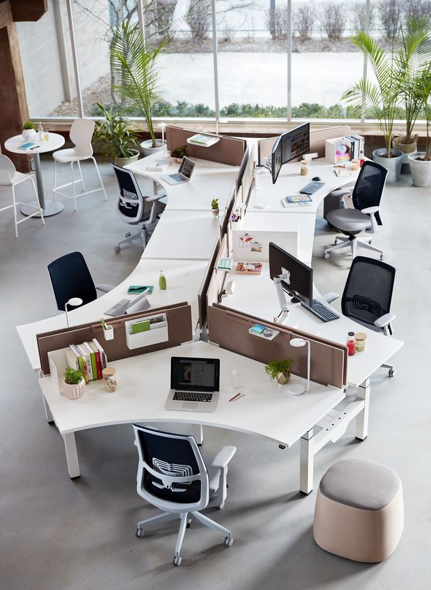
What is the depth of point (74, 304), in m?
4.62
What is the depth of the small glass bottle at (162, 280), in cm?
561.7
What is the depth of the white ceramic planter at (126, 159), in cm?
977.3
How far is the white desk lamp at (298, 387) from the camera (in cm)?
446.5
